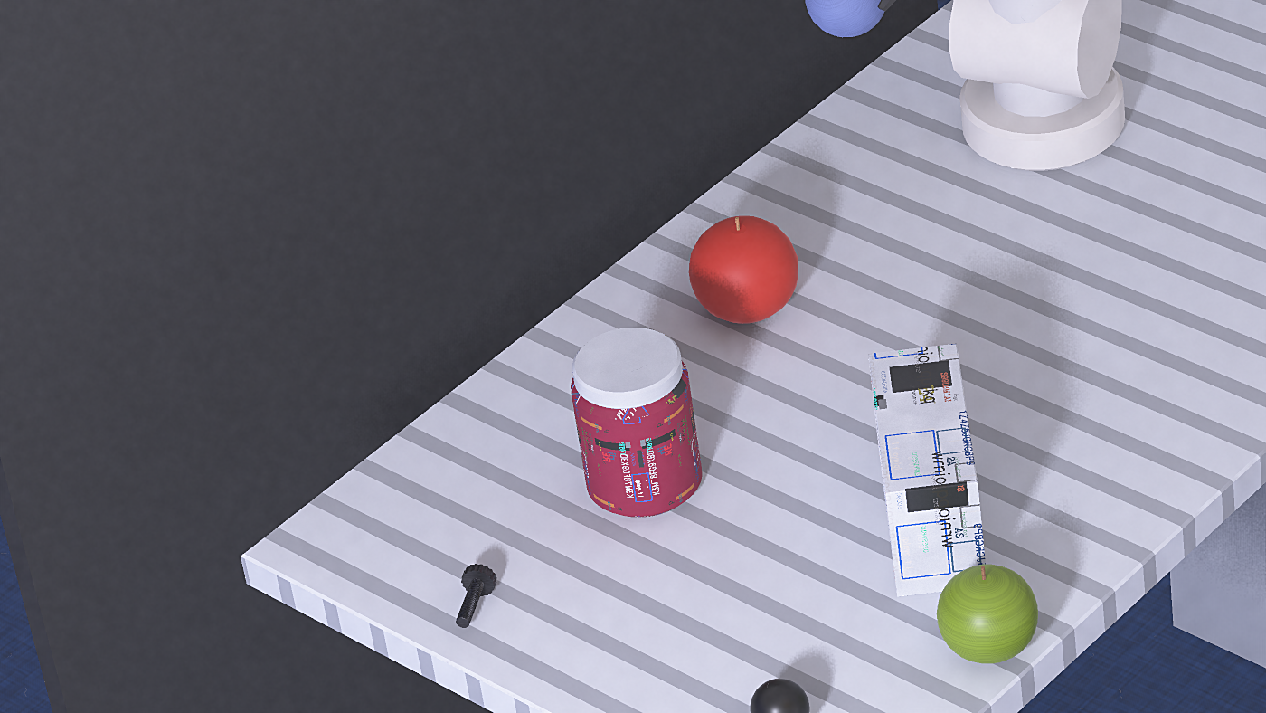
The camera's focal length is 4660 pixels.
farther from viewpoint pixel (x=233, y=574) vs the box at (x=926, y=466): Pixel (x=233, y=574)
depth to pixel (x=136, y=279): 3.52 metres
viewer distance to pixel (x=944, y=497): 3.15 metres
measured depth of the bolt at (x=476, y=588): 3.24 metres
